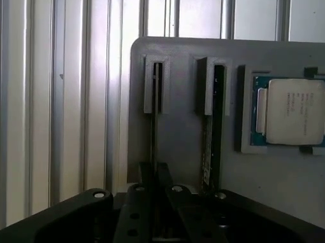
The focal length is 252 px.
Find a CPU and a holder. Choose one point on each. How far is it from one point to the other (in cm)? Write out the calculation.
CPU: at (294, 110), depth: about 15.7 cm
Holder: at (185, 129), depth: about 17.1 cm
Difference across the image: about 6.8 cm
Depth difference = 17.1 - 15.7 = 1.4 cm
Total distance = sqrt(difference across the image^2 + depth difference^2) = sqrt(6.8^2 + 1.4^2) = 6.9 cm
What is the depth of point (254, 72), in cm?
16.0
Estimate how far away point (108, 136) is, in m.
0.182
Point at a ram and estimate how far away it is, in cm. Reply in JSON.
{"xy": [155, 109], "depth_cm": 14.9}
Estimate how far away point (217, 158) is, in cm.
14.9
